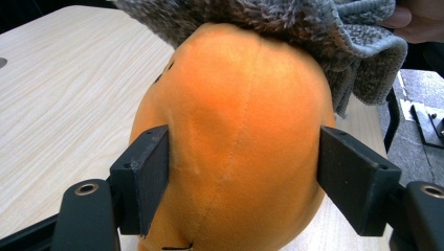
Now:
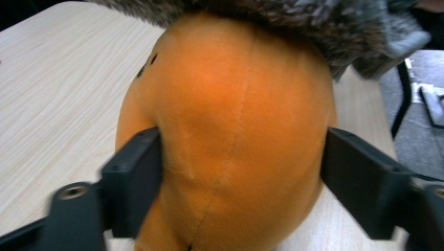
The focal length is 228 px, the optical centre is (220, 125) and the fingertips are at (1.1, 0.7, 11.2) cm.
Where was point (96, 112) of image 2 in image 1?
[102, 115]
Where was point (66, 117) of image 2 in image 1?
[72, 118]
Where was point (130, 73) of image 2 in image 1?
[136, 78]
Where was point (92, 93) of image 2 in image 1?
[99, 96]
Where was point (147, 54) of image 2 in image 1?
[153, 61]
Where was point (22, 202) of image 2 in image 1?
[26, 200]
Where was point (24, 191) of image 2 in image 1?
[29, 190]
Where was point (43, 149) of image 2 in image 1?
[49, 148]
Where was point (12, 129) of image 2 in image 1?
[17, 127]
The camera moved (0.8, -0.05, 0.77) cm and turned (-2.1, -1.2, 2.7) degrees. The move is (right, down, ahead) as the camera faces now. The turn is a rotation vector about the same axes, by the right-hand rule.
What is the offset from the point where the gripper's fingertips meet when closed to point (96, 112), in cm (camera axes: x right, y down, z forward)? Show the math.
Match in image 1: (102, 115)
Lens distortion: small
Corrected for the turn = (102, 115) rotated by (2.1, 1.2, -2.7) degrees = (107, 112)
Shift in x = 107 - 96 = 11 px
Pixels from centre = 107 - 220 = -113 px
Depth = (focal length * move right - pixels from centre * move ahead) / shift = (228 * 0.8 - (-113) * 0.77) / 11 = (182.4 - (-87.01)) / 11 = 269.41 / 11 = 24.5 cm
Right of the camera ≈ -13.5 cm
Down from the camera ≈ -1.4 cm
Offset = (right, down, depth) - fingertips = (-13.5, -1.4, 24.5) - (1.1, 0.7, 11.2) = (-14.6, -2.1, 13.3) cm
Between the fingers? no
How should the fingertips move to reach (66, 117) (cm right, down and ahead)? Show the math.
Match in image 1: (72, 118)
Lens distortion: small
Corrected for the turn = (72, 118) rotated by (2.1, 1.2, -2.7) degrees = (78, 117)
Shift in x = 78 - 66 = 12 px
Pixels from centre = 78 - 220 = -142 px
Depth = (focal length * move right - pixels from centre * move ahead) / shift = (228 * 0.8 - (-142) * 0.77) / 12 = (182.4 - (-109.34)) / 12 = 291.74 / 12 = 24.3 cm
Right of the camera ≈ -16.7 cm
Down from the camera ≈ -0.8 cm
Offset = (right, down, depth) - fingertips = (-16.7, -0.8, 24.3) - (1.1, 0.7, 11.2) = (-17.8, -1.5, 13.1) cm
Between the fingers? no
